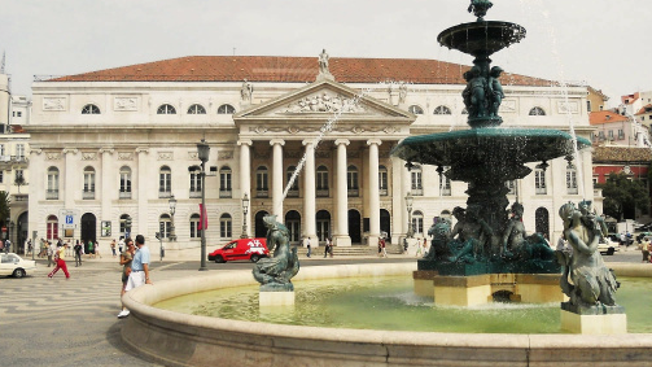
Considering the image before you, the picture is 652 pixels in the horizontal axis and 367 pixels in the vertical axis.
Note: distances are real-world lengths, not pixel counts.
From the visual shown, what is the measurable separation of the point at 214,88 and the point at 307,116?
9593mm

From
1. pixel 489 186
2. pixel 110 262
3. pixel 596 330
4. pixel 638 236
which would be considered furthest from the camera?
pixel 638 236

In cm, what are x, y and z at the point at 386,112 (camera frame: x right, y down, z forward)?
(470, -550, 4797)

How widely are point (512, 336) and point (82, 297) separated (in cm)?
1392

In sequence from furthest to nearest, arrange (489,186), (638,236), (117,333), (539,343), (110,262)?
(638,236) → (110,262) → (489,186) → (117,333) → (539,343)

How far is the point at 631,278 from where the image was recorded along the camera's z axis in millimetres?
14315

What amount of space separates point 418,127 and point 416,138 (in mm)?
41620

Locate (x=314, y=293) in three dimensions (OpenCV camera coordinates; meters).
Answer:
(-0.23, 2.20, 12.47)

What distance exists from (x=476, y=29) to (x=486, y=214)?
343 centimetres

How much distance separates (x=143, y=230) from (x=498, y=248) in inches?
1706

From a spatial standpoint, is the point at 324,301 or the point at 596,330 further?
the point at 324,301

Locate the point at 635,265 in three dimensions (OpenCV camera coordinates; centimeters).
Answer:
(736, 194, 1461)

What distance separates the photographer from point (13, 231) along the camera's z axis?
57.1 metres

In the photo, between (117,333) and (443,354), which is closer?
(443,354)

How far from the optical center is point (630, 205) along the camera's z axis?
67.2 meters

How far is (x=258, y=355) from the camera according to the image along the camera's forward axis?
6.31 metres

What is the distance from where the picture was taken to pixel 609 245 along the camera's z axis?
3565cm

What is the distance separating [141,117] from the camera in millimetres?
51659

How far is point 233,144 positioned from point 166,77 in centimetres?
841

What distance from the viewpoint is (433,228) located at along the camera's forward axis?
38.1 ft

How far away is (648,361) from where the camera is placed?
17.6 ft

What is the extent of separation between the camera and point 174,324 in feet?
23.8
